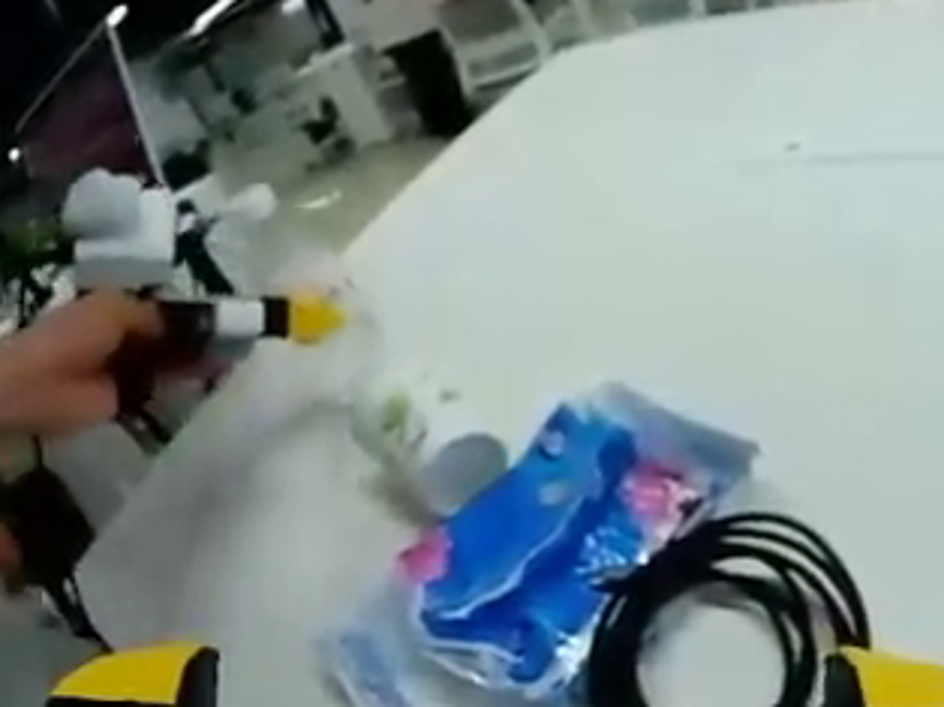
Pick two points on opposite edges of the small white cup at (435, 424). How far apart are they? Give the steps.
Physical size ~ 5.6 cm
Endpoints: (387, 470), (462, 400)
Apparent size = sqrt((462 - 387)**2 + (470 - 400)**2) = 103 px
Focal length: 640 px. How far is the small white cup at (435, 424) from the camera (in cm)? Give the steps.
Depth = focal length * physical size / apparent size = 640 * 5.6 / 103 = 34.8 cm
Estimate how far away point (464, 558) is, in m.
0.29
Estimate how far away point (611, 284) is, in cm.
46.4
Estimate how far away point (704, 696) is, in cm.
21.7
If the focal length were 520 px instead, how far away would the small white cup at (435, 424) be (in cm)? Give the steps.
Depth = focal length * physical size / apparent size = 520 * 5.6 / 103 = 28.3 cm
